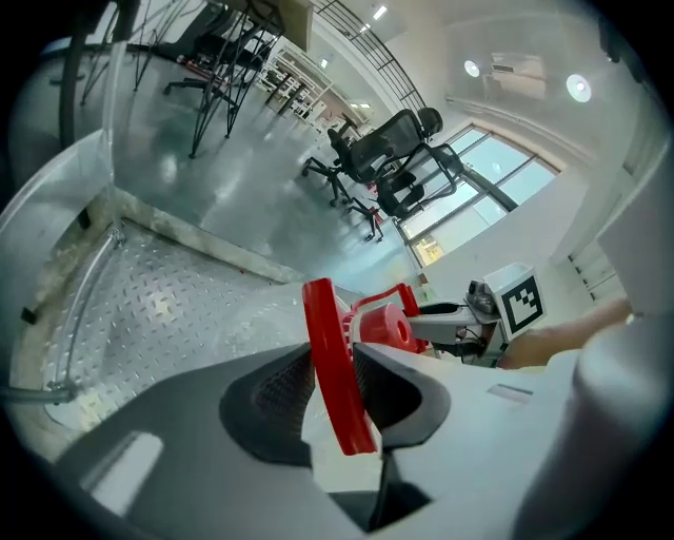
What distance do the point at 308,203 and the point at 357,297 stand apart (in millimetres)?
740

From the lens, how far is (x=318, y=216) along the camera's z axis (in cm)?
109.5

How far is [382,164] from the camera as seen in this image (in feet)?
4.07

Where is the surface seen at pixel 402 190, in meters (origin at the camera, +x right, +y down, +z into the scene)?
(0.639, -0.721, 1.356)

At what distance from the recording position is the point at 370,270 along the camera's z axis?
1286 millimetres

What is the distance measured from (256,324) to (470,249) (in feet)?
11.88

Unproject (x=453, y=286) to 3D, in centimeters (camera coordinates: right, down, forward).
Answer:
(224.2, 37.9, 260.6)

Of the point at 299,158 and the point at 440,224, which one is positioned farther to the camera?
the point at 440,224

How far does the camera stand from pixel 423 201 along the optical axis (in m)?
1.37

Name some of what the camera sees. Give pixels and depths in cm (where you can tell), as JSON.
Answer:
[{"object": "cart", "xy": [157, 306]}, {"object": "glossy floor", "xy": [211, 180], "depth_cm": 53.5}]

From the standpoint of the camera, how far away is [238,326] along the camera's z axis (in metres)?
0.48

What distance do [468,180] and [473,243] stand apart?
2058 millimetres

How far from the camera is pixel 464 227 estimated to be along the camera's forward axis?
303.2cm

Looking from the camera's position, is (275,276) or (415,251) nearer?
(275,276)

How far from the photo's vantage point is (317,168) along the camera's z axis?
133.4 centimetres

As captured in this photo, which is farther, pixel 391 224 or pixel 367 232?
pixel 391 224

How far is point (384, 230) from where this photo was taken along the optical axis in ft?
9.20

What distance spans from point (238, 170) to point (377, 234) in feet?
5.64
